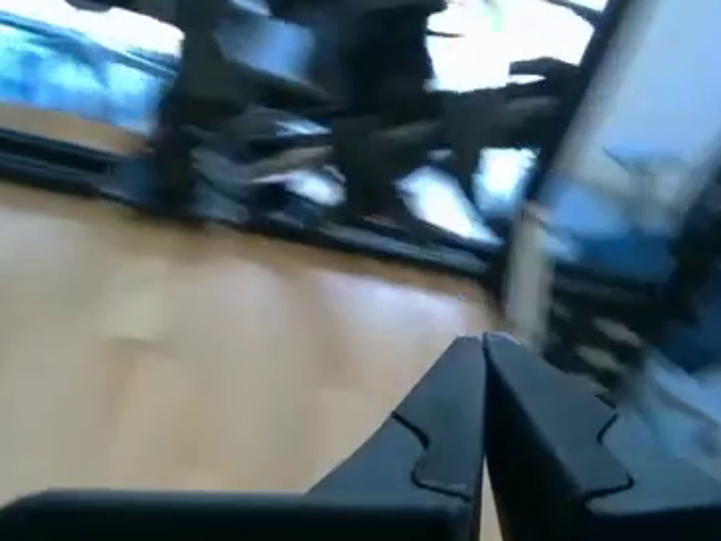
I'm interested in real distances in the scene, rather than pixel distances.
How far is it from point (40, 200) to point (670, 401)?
6.689 feet

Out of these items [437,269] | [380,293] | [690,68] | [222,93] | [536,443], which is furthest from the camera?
[690,68]

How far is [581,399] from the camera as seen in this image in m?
0.08

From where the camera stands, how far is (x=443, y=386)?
0.08 meters

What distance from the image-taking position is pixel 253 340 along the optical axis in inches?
22.11

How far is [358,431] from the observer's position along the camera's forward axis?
0.51 meters

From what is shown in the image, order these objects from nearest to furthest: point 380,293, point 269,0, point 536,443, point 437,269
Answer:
point 536,443
point 269,0
point 380,293
point 437,269

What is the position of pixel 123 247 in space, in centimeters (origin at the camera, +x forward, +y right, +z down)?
(61.7, -22.2, -2.2)

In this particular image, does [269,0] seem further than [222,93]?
No

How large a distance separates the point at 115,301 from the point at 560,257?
51.9 cm

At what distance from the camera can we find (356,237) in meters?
0.72

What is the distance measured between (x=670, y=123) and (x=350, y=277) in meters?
2.88

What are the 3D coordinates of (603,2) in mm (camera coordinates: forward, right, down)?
(566, 224, -246)

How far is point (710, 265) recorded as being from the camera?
72.7 centimetres

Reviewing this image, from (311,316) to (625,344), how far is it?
420 millimetres

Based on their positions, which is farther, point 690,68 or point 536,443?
point 690,68

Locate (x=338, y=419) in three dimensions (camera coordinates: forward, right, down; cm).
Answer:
(51.2, -1.6, 11.8)

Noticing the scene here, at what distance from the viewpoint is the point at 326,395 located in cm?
53.1

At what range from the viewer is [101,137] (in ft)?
2.47

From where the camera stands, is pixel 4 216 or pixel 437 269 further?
pixel 437 269

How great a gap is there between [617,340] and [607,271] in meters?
0.09

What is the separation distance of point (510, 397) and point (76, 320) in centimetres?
50.6

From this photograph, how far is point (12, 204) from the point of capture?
625 mm
